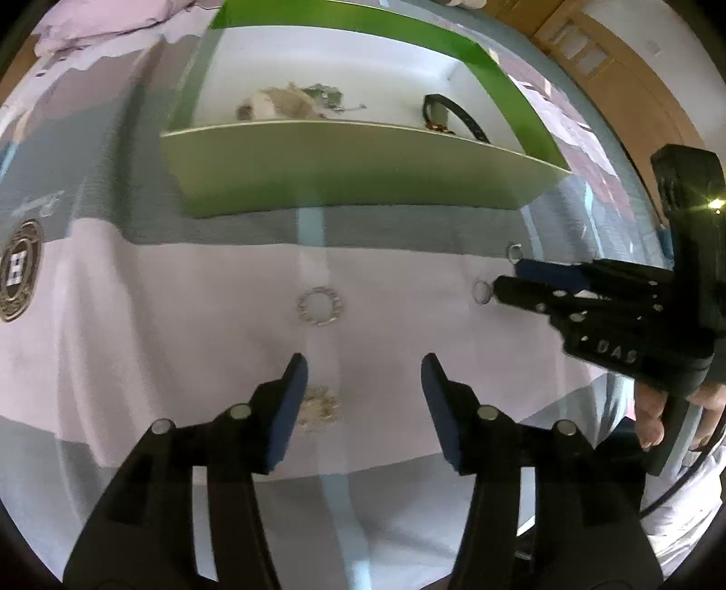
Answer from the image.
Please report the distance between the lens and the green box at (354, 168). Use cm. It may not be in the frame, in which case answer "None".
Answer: 13.8
